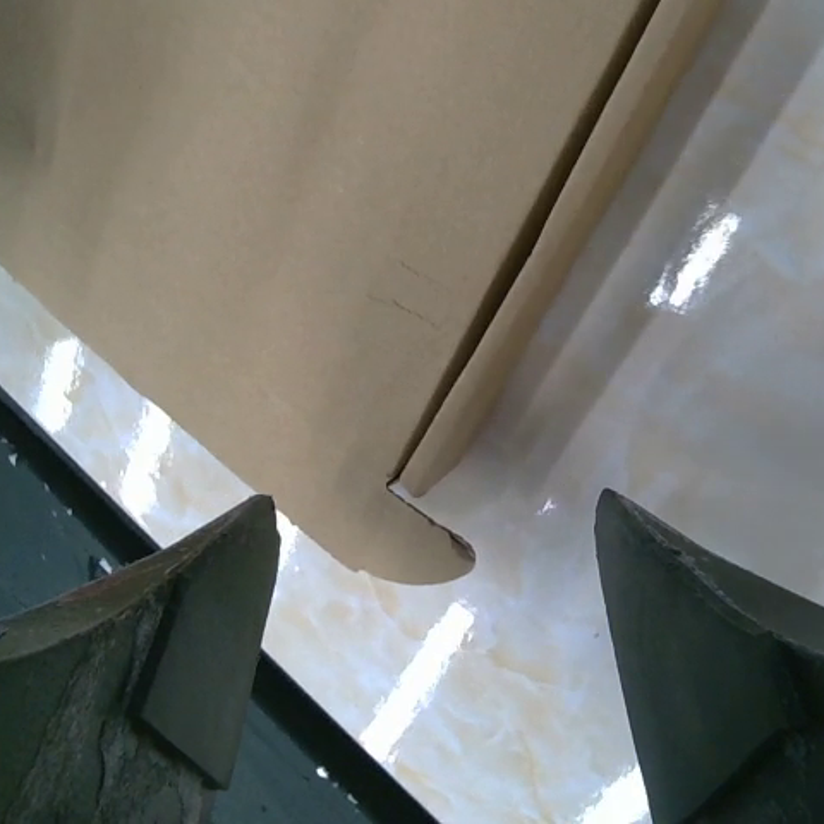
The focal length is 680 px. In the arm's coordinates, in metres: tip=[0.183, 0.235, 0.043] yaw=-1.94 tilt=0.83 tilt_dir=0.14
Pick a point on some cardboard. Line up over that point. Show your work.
Cardboard: pixel (280, 205)
Going straight down, the gripper lands at: (501, 474)
Offset right in the picture ≈ -0.045 m
Offset up in the picture ≈ 0.067 m
Picture right, in the arm's axes = (cos(yaw), sin(yaw)) = (cos(-1.94), sin(-1.94)) = (-0.361, -0.933)
Picture up, in the arm's axes = (-sin(yaw), cos(yaw)) = (0.933, -0.361)
Move = offset right · picture right + offset up · picture up = -0.045 · (-0.361, -0.933) + 0.067 · (0.933, -0.361) = (0.079, 0.018) m
Target = tip + move = (0.183, 0.235) + (0.079, 0.018) = (0.262, 0.253) m
Distance to move = √(0.079² + 0.018²) = 0.081 m
Lined up to begin with (within 0.02 m)? 0.081 ≥ 0.02, so no
